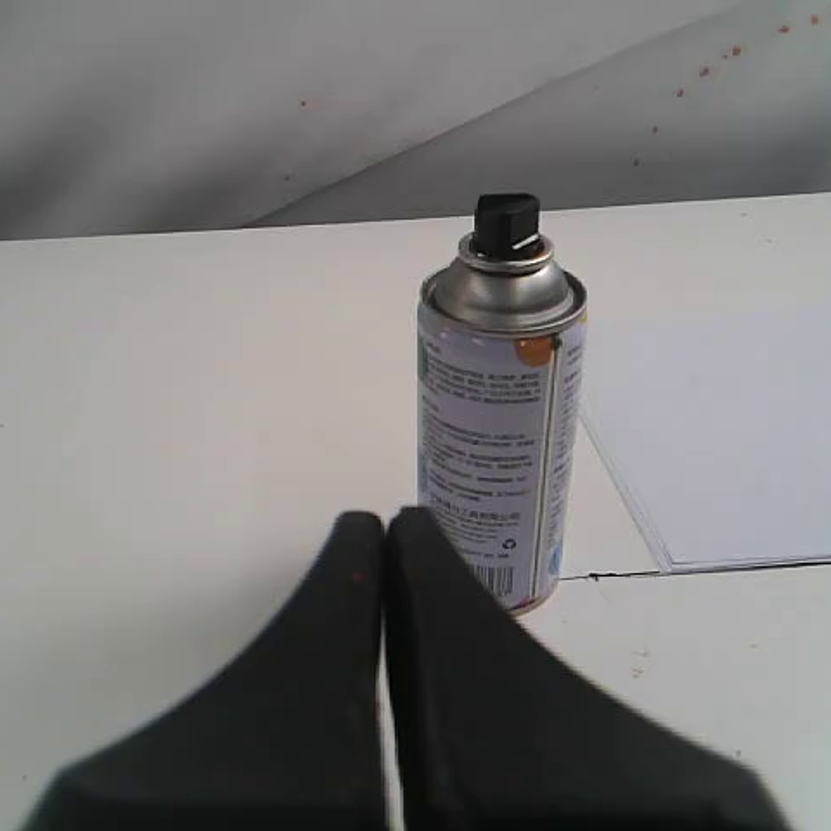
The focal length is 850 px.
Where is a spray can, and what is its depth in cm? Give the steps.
Pixel: (502, 312)
Edge pixels: (420, 396), (579, 405)
Size in the image = √((579 − 420)² + (405 − 396)²) = 159 px
Actual size ≈ 5.6 cm
Distance from the camera = focal length × actual size / size in the image = 850 × 5.6 / 159 = 29.9 cm
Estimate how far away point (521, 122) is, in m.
0.73
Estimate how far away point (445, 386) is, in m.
0.29
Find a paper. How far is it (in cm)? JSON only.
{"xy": [764, 437], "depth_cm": 44.1}
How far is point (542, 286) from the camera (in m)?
0.28
